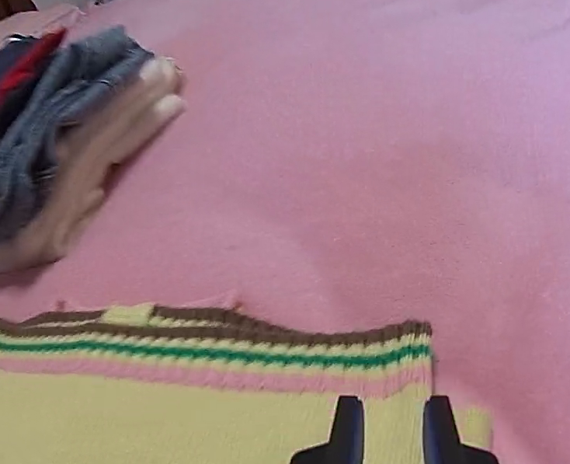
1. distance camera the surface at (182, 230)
~32 centimeters
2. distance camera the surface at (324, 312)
~23 centimeters
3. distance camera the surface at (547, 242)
~21 centimeters
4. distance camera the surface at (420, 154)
~30 centimeters
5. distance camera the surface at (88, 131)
~40 centimeters
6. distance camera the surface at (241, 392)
~19 centimeters
